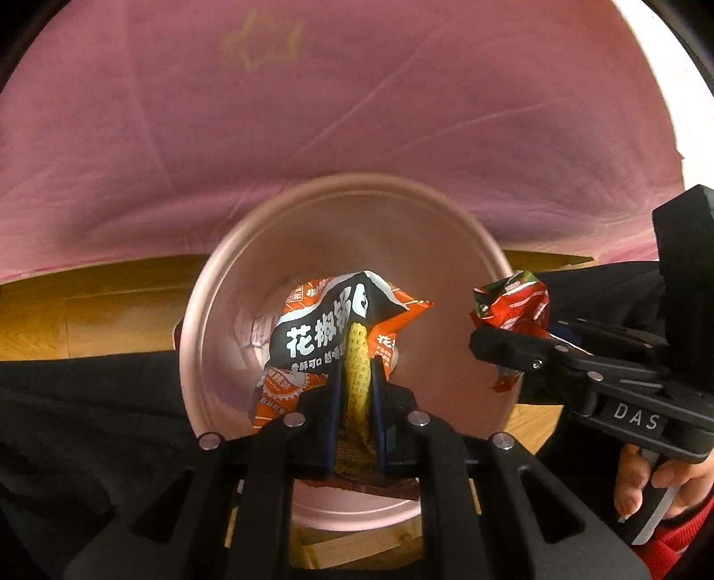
which one is more distant pixel 578,383 or pixel 297,88
pixel 297,88
Compute the depth of pixel 509,121 in camera coordinates.
roughly 10.9 cm
I need to know: is pixel 415,459 nearer the camera than pixel 217,198 is?
yep
How far apart, point to point, are pixel 415,459 and pixel 423,159?
roughly 15.7 cm
How far away from the viewer does pixel 179,140 sit?
roughly 9.5 cm
What's the camera depth reading for pixel 423,159?
roughly 14.9 cm
Tell me how far it is between pixel 509,121 and pixel 179,140.
roughly 17.1 cm
